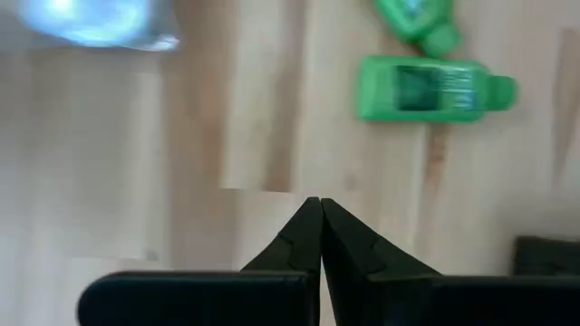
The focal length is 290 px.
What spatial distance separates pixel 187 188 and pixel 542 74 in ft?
0.838

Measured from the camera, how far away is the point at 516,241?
0.210 m

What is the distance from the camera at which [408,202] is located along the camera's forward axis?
198 millimetres

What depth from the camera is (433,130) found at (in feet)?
0.648

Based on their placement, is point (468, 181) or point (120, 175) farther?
point (468, 181)

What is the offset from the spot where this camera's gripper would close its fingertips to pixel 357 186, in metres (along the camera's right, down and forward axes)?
(0.033, -0.006, 0.083)

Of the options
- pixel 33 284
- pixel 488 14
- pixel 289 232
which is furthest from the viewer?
pixel 488 14

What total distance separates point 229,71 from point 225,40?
0.063 ft

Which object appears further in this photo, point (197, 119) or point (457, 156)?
point (457, 156)

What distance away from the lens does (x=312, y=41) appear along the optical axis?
18.4cm

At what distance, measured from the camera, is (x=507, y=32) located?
201mm

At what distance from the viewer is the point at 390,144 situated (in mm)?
194

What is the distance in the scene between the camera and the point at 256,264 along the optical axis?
6.1cm

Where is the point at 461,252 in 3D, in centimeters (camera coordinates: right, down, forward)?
(11.9, 6.1, 20.5)

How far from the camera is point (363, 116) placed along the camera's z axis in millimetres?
173

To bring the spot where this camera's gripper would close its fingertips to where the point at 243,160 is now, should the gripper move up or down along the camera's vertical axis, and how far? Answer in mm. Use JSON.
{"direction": "up", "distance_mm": 22}

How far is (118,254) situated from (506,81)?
25.9 centimetres

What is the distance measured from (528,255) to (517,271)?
0.014 m

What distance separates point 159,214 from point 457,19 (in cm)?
23.1

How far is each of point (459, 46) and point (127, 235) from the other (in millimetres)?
246

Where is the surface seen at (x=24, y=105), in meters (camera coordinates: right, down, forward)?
(-0.151, -0.034, 0.165)

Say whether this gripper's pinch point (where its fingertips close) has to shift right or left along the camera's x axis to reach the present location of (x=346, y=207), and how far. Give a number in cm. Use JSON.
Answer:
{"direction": "right", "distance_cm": 2.6}

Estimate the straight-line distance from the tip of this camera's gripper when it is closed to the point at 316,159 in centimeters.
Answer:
8.2

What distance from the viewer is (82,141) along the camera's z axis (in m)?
0.169

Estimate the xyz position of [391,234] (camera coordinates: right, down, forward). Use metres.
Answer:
(0.067, 0.046, 0.197)

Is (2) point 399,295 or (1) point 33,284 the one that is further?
(1) point 33,284

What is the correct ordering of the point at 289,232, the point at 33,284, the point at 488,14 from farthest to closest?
1. the point at 488,14
2. the point at 33,284
3. the point at 289,232
